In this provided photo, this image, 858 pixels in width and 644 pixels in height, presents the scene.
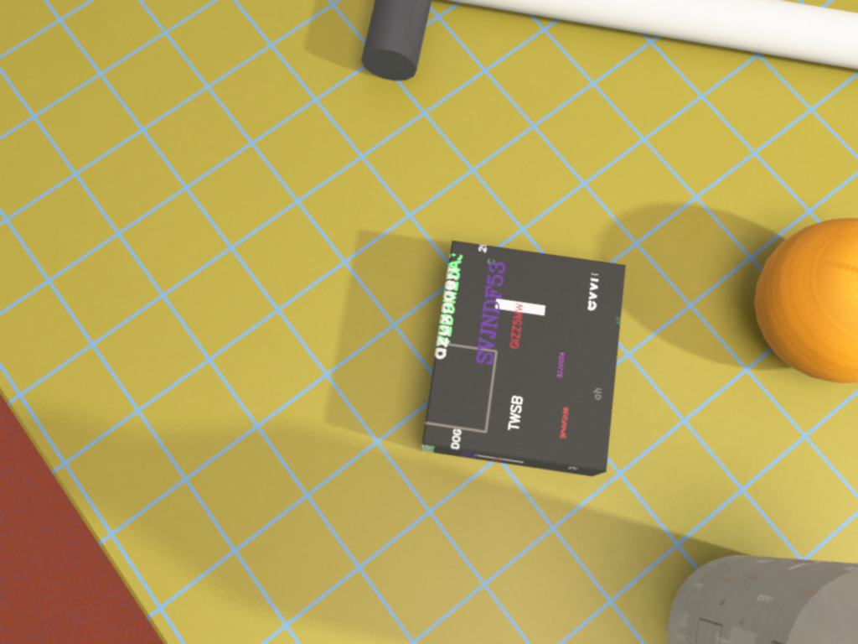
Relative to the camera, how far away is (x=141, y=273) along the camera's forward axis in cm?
38.3

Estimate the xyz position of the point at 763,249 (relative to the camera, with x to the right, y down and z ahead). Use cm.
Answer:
(15.6, -3.4, 38.8)

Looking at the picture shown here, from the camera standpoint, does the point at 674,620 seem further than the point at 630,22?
No

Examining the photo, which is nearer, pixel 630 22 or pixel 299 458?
pixel 299 458

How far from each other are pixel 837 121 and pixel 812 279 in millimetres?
122

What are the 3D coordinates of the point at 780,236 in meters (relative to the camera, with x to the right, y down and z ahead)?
(0.164, -0.040, 0.390)

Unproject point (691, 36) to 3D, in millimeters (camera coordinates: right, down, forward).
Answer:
(126, -137, 400)

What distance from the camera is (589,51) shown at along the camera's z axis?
0.413 metres

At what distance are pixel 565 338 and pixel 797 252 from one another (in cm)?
9.9

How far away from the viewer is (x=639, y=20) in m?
0.397

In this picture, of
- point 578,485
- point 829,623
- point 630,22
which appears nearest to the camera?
point 829,623

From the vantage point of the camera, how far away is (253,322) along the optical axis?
0.378 metres

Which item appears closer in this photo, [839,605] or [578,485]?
[839,605]

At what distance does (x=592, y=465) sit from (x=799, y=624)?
4.27 inches

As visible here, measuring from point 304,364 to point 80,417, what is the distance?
3.97 inches

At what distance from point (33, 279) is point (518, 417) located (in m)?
0.230

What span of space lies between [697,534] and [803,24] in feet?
0.786

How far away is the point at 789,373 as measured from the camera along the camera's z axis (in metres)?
0.374

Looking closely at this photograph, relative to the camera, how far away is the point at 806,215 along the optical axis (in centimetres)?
39.3

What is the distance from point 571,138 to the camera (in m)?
0.401

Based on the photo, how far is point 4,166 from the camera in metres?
0.396

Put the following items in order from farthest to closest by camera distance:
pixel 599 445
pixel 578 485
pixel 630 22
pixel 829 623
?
1. pixel 630 22
2. pixel 578 485
3. pixel 599 445
4. pixel 829 623

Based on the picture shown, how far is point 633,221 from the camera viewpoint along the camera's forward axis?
391mm
